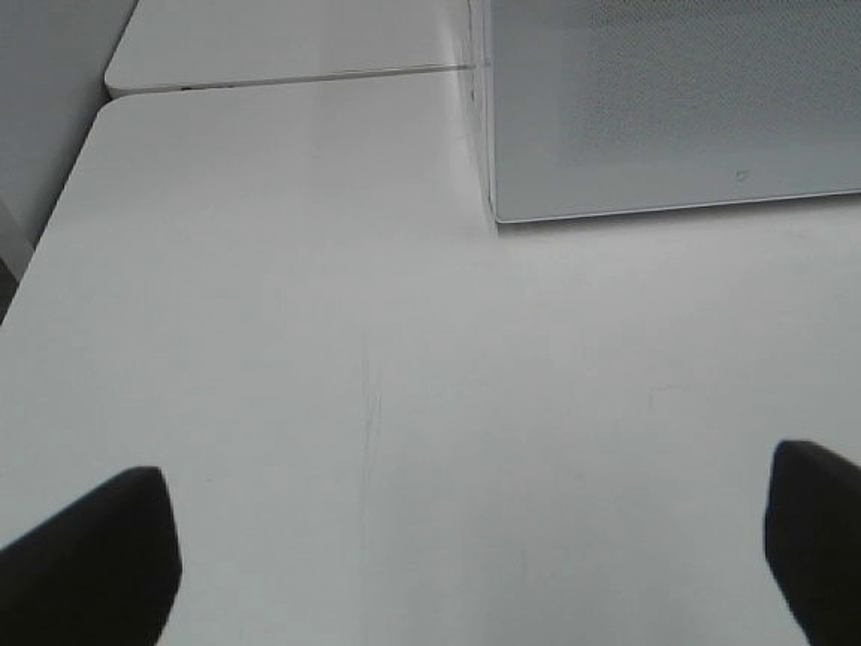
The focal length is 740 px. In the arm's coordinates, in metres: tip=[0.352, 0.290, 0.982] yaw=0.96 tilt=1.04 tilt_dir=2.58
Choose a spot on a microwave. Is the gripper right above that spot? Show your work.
Microwave: pixel (619, 105)
Going straight down, the gripper lands: below the image
Offset right in the image ≈ 0.082 m
Offset up in the image ≈ 0.345 m
Image right, in the arm's axes = (cos(yaw), sin(yaw)) = (cos(0.96), sin(0.96)) = (0.574, 0.819)
Image up, in the arm's axes = (-sin(yaw), cos(yaw)) = (-0.819, 0.574)
Move = offset right * image right + offset up * image up = 0.082 * (0.574, 0.819) + 0.345 * (-0.819, 0.574) = (-0.235, 0.265) m
Goal = tip + move = (0.352, 0.290) + (-0.235, 0.265) = (0.117, 0.555) m
Distance to move = sqrt((-0.235)^2 + 0.265^2) = 0.354 m
Lined up (within 0.02 m)? 0.354 >= 0.02, so no
